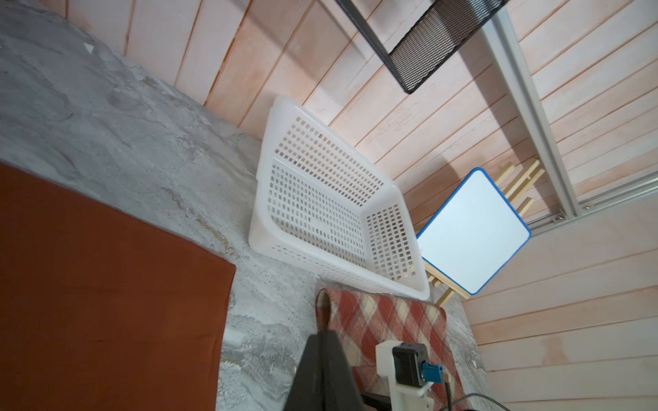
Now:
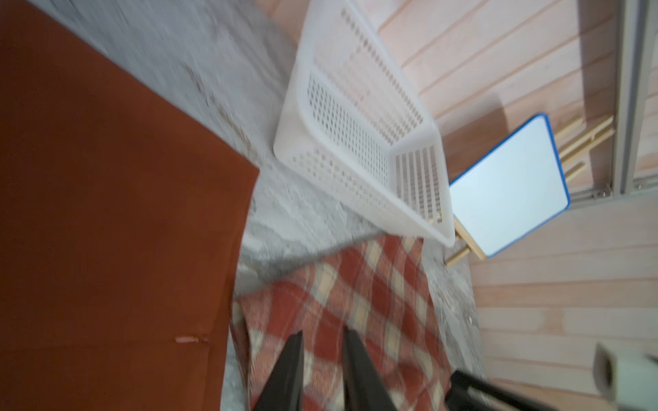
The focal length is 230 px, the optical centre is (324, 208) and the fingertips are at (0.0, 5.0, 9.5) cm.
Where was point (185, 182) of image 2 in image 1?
[169, 296]
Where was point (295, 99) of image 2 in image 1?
[259, 210]
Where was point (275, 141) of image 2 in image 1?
[250, 234]
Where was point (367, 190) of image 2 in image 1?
[335, 269]
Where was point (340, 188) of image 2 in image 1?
[312, 267]
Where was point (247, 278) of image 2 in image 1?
[230, 374]
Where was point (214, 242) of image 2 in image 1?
[196, 346]
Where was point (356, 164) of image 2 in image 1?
[319, 251]
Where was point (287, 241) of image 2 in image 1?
[267, 326]
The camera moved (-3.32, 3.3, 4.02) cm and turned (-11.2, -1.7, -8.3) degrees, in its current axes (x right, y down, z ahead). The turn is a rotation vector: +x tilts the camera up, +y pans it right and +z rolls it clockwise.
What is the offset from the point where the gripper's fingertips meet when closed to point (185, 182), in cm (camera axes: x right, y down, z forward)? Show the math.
Same point in image 1: (169, 296)
Lens distortion: small, but non-square pixels can throw off triangulation
Depth ~ 19.6 cm
Right of the camera = (x - centre x) * depth / focal length = (185 - 324) * 19.6 / 230 = -11.8 cm
Down from the camera = (y - centre y) * depth / focal length = (182 - 208) * 19.6 / 230 = -2.2 cm
From the fingertips = (right, down, depth) - fingertips = (-11.8, -2.2, 19.6) - (0.0, 5.0, 9.5) = (-11.8, -7.2, 10.1) cm
Between the fingers? no
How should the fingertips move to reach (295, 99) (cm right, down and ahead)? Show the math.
Same point in image 1: (259, 210)
Lens distortion: small, but non-square pixels can throw off triangulation
Depth ~ 20.0 cm
Right of the camera ~ -2.4 cm
Down from the camera ~ -8.9 cm
From the fingertips = (right, down, depth) - fingertips = (-2.4, -8.9, 20.0) - (0.0, 5.0, 9.5) = (-2.4, -13.9, 10.5) cm
Between the fingers? no
